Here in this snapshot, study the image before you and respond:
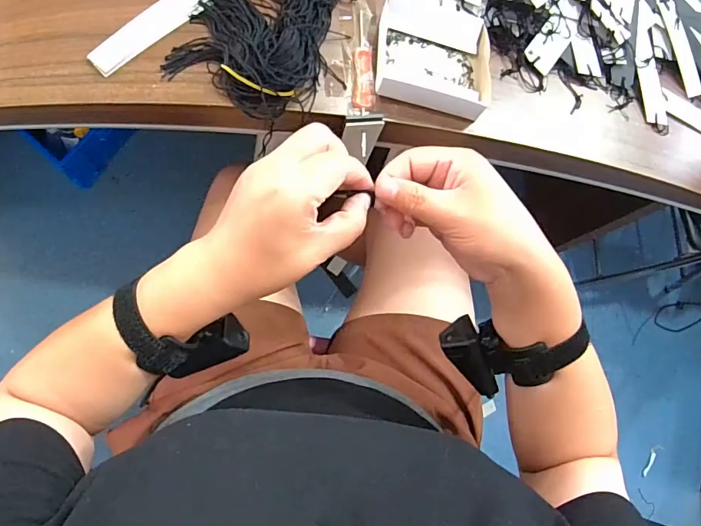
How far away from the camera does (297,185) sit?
260 mm

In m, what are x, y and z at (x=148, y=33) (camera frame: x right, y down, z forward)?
(-0.176, -0.213, 0.369)

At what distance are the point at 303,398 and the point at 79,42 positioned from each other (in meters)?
0.408

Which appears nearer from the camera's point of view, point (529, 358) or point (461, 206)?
point (461, 206)

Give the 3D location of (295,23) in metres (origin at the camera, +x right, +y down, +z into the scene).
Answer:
(-0.041, -0.211, 0.378)

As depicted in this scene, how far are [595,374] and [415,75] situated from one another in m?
0.294

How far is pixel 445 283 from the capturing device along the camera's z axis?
0.558 m

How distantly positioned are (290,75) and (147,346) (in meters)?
0.242

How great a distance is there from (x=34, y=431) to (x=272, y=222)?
20.3cm

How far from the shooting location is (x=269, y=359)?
0.513m

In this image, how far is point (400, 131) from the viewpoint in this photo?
1.330 feet

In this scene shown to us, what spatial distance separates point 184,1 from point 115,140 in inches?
30.20

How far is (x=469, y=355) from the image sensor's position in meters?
0.362

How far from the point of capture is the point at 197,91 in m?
0.371

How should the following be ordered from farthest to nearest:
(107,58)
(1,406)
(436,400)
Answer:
(436,400)
(107,58)
(1,406)

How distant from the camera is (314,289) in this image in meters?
1.112

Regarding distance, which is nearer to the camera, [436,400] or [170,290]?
[170,290]

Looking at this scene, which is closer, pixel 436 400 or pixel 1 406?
pixel 1 406

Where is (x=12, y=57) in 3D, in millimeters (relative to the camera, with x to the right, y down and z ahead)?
(-324, -211, 349)

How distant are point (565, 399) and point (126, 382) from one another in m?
0.324

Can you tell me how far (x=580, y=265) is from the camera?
1.228 metres

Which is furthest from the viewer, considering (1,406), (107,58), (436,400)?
(436,400)

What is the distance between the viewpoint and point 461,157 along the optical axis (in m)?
0.302
